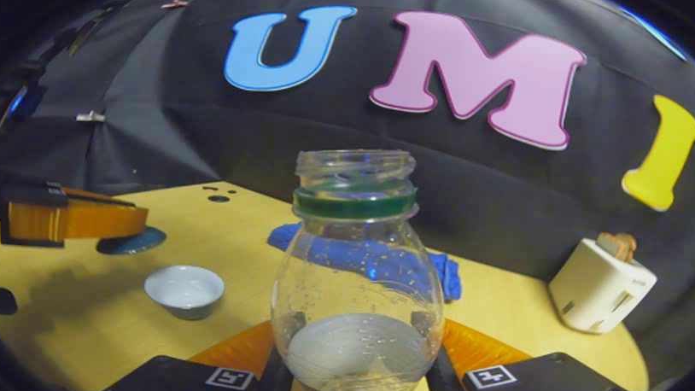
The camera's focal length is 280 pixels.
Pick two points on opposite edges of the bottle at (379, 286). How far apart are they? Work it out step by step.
True span ≈ 5.8 cm
Endpoints: (274, 286), (440, 286)
Span in the image = 440 − 274 = 166 px
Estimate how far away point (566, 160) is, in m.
0.428
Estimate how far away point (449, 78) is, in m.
0.455
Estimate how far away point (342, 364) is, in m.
0.086
